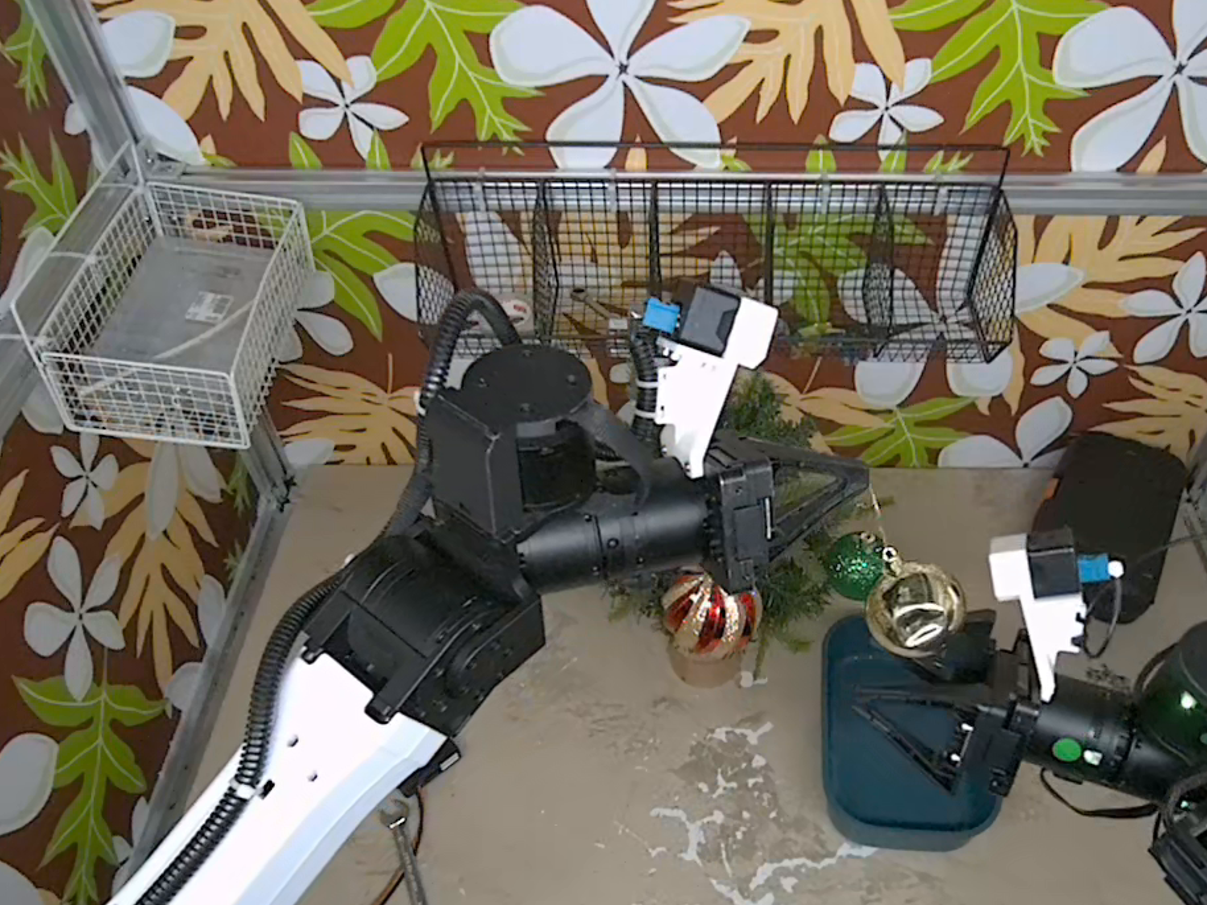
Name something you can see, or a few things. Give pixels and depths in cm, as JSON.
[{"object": "white wire basket", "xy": [172, 312], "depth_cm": 87.4}, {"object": "silver wrench", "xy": [394, 814], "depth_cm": 94.1}]
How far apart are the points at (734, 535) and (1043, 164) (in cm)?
68.1
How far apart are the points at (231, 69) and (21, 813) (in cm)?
67.8
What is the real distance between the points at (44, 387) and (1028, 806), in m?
0.950
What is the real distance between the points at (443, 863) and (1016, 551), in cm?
63.7
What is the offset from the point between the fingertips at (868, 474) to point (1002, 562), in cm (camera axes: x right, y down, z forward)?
7.9, 4.7, 1.8
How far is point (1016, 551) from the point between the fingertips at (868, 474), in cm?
9.6
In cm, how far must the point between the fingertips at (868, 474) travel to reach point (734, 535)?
10.3
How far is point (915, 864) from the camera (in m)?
0.913
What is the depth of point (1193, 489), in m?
1.260
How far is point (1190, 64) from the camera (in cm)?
87.4
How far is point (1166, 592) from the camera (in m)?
1.108
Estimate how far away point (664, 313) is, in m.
0.467
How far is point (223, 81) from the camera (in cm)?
88.5
